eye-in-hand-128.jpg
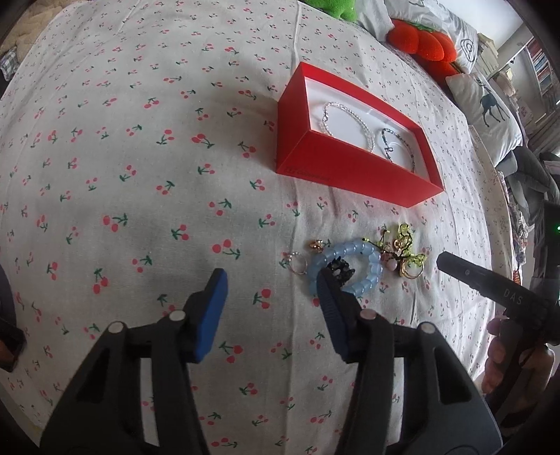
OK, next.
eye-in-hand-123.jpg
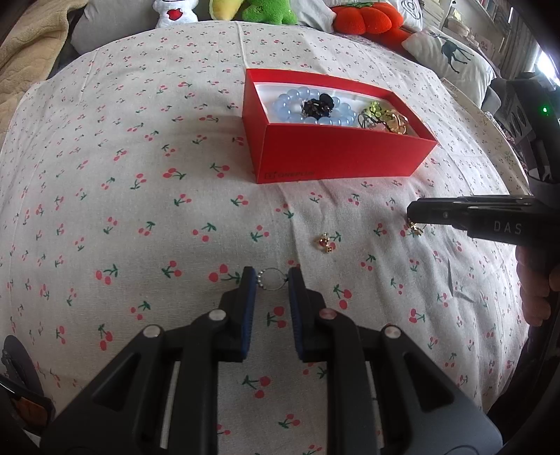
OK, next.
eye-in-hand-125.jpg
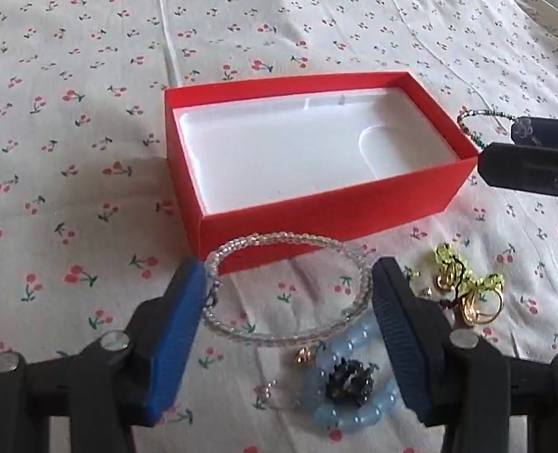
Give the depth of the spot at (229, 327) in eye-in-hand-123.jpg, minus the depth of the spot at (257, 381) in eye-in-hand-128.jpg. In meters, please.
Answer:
-0.043 meters
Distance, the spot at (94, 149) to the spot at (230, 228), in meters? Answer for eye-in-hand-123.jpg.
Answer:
0.167 meters
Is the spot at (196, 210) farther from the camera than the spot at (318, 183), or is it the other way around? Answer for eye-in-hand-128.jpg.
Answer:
the spot at (318, 183)
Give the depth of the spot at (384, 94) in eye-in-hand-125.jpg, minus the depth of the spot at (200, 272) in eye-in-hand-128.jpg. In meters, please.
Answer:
0.128 meters
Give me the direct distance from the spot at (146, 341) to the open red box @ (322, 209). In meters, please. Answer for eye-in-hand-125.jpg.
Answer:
0.121 meters
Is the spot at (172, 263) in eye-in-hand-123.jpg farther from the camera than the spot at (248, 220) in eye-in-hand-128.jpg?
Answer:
no
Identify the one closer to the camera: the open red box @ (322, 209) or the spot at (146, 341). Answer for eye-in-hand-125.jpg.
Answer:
the spot at (146, 341)
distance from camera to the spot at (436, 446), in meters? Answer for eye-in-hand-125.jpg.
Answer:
0.160 meters
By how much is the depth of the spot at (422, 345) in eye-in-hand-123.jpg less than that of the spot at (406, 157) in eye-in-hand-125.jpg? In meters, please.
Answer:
0.130 meters
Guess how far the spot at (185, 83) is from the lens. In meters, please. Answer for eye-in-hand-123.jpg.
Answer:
0.211 meters
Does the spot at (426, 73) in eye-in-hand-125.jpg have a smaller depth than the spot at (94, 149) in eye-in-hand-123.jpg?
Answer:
no
